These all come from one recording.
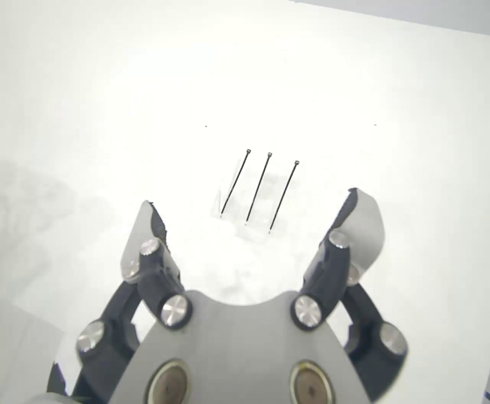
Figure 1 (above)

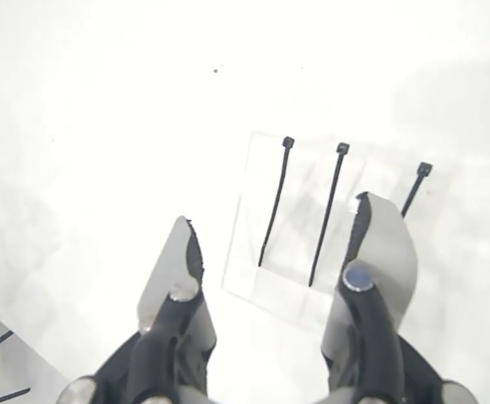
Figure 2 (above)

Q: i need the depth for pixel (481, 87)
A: 13.0 cm
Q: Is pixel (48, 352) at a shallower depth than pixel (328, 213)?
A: no
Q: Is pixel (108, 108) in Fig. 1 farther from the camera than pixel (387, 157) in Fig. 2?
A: yes
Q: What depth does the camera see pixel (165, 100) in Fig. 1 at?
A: 27.0 cm
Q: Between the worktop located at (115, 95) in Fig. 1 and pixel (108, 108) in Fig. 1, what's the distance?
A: 2.5 cm
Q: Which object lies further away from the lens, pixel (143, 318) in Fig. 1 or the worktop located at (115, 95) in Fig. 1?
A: the worktop located at (115, 95) in Fig. 1
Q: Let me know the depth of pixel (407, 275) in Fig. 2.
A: 7.2 cm
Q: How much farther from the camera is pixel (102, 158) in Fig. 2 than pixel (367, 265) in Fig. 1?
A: 20.3 cm
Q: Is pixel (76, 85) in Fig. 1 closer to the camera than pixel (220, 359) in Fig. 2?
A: no
